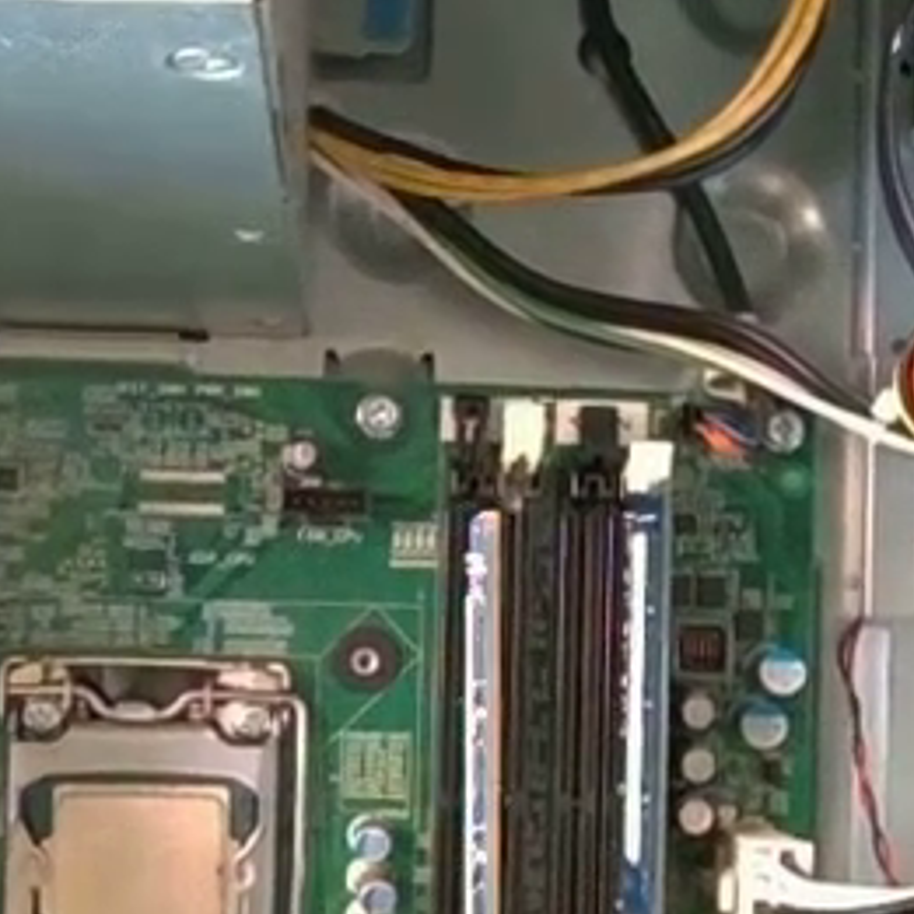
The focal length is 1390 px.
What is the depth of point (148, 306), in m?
0.231
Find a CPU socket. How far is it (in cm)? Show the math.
Pixel: (148, 765)
Edge pixels: (8, 866), (299, 866)
Apparent size = 299 − 8 = 291 px
Real size ≈ 5.0 cm
Depth = focal length × real size / apparent size = 1390 × 5.0 / 291 = 23.9 cm
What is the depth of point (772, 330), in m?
0.264
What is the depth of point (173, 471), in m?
0.246
